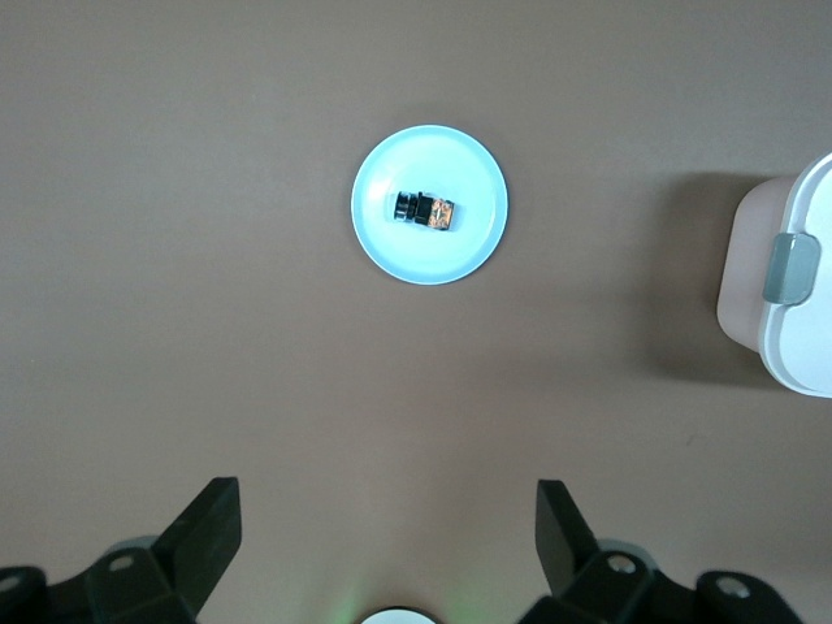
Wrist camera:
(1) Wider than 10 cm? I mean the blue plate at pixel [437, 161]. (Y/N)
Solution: Y
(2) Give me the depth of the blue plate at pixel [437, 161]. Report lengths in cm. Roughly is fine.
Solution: roughly 60 cm
